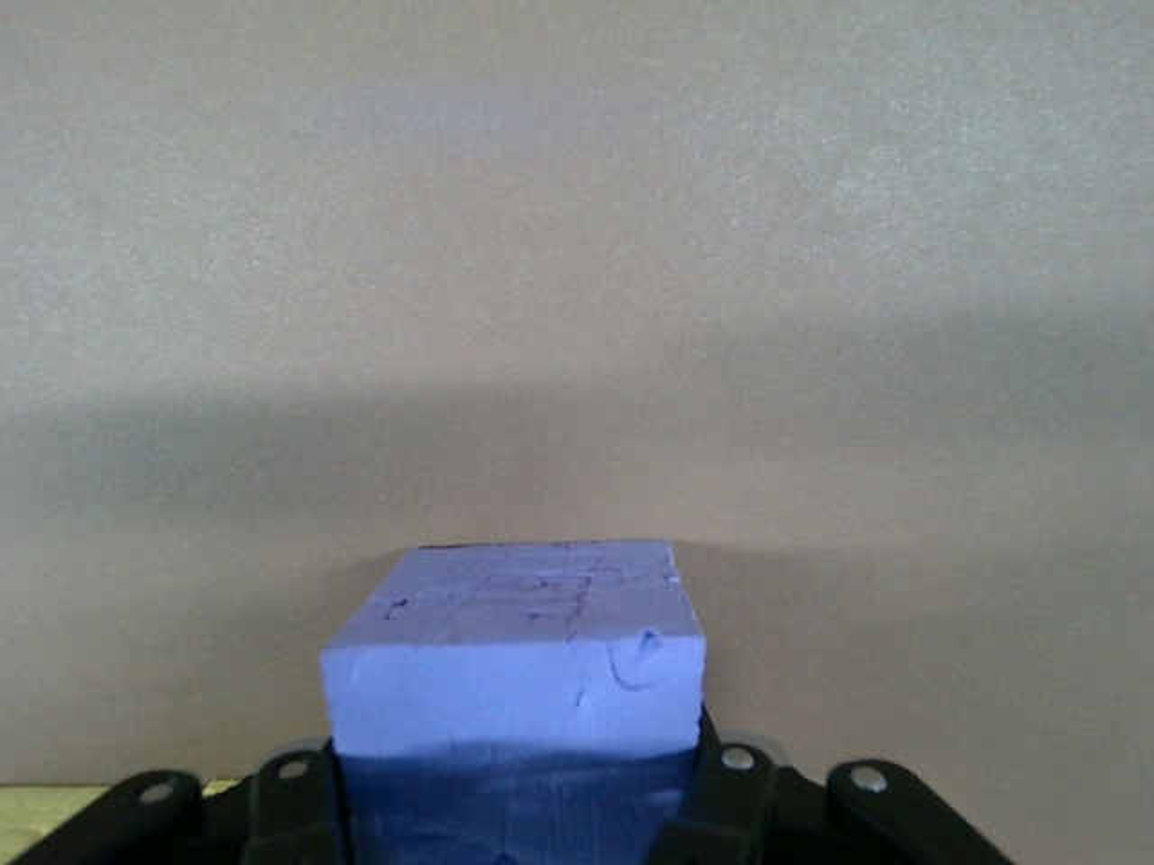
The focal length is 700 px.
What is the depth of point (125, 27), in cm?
14.8
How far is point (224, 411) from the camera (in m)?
0.16
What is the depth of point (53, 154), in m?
0.15
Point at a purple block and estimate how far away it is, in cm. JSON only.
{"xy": [514, 683], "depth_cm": 11.0}
